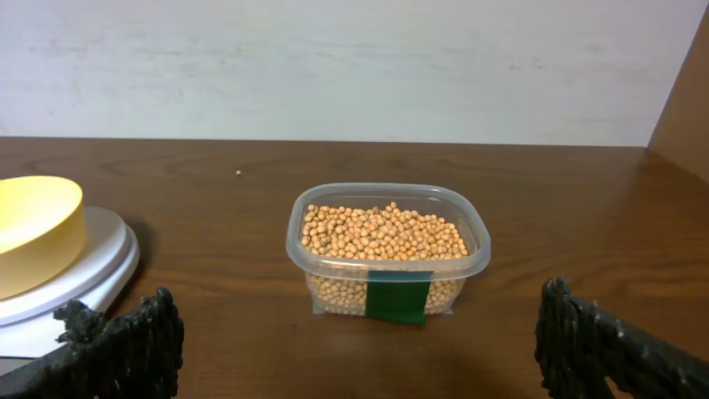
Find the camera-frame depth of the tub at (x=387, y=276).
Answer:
Roughly 24.9cm.
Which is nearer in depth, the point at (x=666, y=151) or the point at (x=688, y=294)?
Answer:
Should be the point at (x=688, y=294).
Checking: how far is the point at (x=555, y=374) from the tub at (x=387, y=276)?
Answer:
They're about 16.9cm apart.
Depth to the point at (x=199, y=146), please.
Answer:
It's about 58.5cm away.
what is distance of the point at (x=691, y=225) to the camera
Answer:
The point at (x=691, y=225) sits about 42.8cm away.
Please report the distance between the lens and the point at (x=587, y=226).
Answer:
Maybe 42.1cm.
